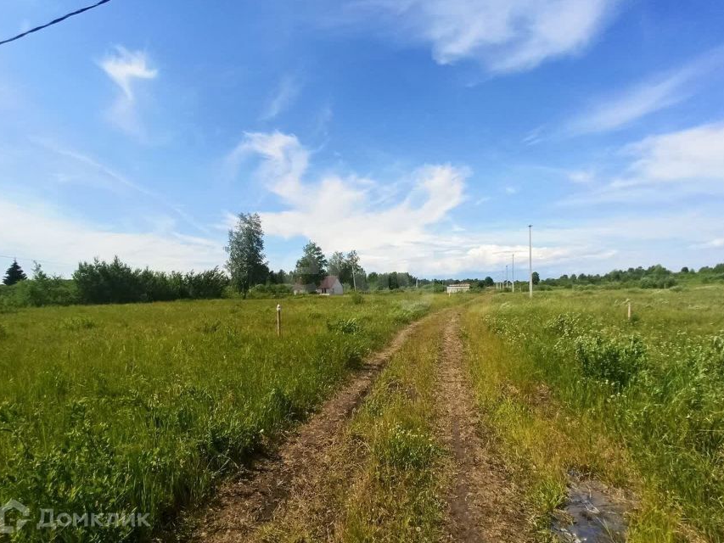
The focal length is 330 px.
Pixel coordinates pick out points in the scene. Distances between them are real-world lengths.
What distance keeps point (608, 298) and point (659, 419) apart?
132 feet

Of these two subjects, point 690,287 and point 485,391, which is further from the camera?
point 690,287

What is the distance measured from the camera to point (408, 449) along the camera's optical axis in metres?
4.33

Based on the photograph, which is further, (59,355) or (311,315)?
(311,315)

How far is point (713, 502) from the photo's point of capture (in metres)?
3.05

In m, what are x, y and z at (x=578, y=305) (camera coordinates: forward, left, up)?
(23.60, -15.78, -2.51)

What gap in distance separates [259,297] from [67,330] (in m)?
43.5

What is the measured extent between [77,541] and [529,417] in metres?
5.59

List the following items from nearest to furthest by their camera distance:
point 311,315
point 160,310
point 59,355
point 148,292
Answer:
point 59,355
point 311,315
point 160,310
point 148,292

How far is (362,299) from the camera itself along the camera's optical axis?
35.3 m

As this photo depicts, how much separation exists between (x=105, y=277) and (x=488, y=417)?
57207 millimetres

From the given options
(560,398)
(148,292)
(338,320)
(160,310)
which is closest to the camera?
(560,398)

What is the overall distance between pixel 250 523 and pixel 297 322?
12.2 metres

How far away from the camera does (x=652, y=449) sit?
12.8 feet

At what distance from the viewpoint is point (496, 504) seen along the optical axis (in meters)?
3.43

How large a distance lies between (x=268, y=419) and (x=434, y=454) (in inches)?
104

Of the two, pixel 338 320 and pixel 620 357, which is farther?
pixel 338 320

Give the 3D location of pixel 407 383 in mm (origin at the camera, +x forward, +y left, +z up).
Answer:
(7363, -1033, -2547)

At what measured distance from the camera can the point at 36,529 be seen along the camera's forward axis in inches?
107

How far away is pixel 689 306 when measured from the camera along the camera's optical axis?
23.3 metres

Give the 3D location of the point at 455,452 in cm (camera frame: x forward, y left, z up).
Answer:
(448, -128, -250)

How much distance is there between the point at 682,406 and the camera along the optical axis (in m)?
4.20

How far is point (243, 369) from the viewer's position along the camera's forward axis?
7343 mm
